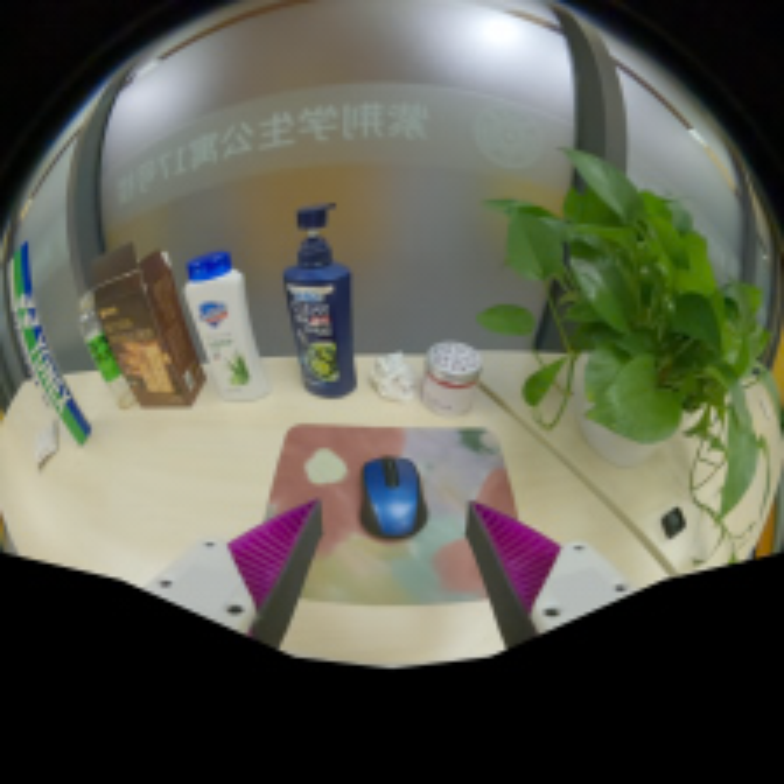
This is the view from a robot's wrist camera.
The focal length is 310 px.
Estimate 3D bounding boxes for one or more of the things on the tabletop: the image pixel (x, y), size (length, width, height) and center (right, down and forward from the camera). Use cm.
crumpled white tissue: [390, 376], [5.4, 5.1, 3.7], [0.2, -1.4, 40.8] cm

